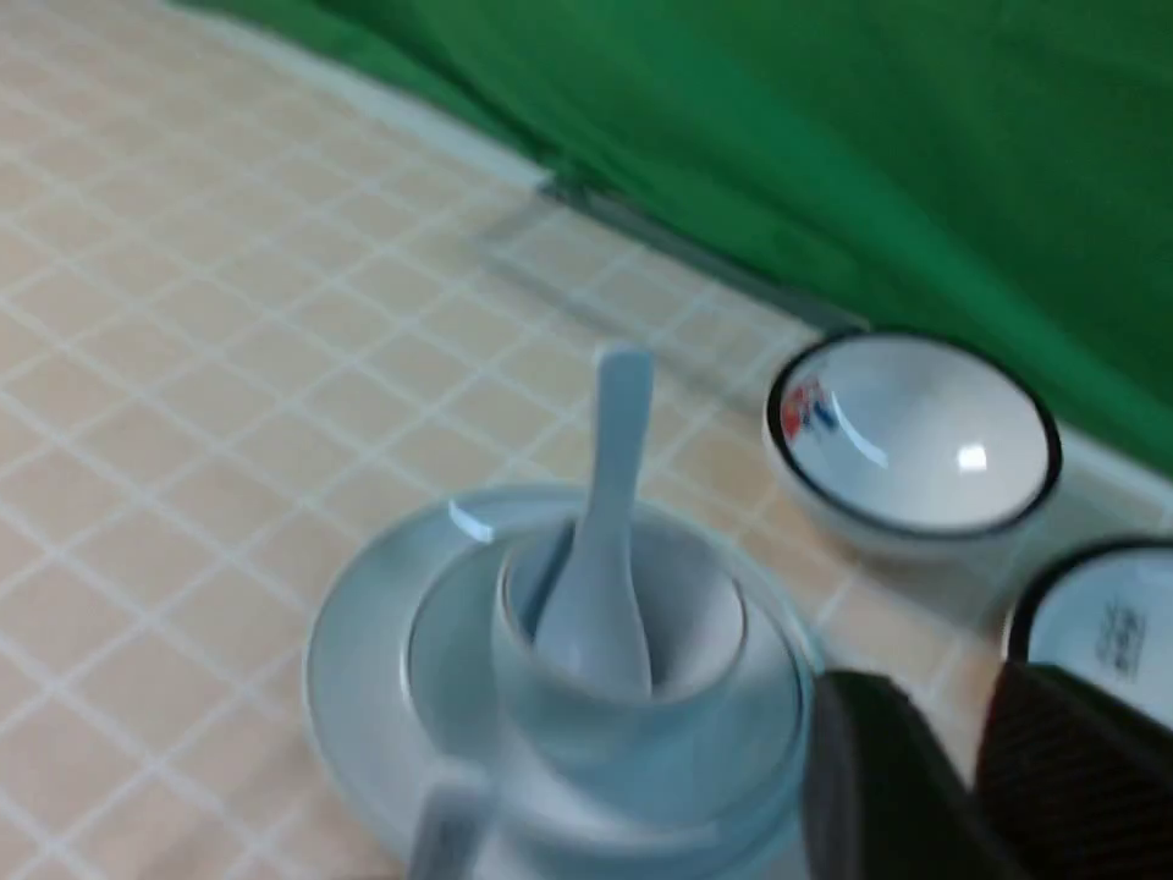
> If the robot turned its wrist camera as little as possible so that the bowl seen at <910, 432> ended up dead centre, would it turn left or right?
right
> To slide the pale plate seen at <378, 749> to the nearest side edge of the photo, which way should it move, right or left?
left
